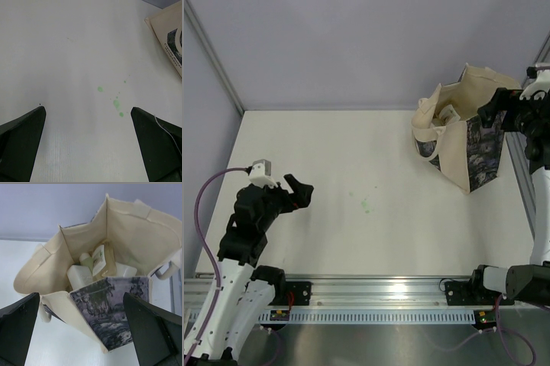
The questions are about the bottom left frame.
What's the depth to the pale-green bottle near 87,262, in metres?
0.519
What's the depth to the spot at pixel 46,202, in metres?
0.521
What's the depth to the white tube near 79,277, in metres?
0.470
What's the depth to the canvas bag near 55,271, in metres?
0.398
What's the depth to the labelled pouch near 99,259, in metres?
0.476
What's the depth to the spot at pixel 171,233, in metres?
0.327
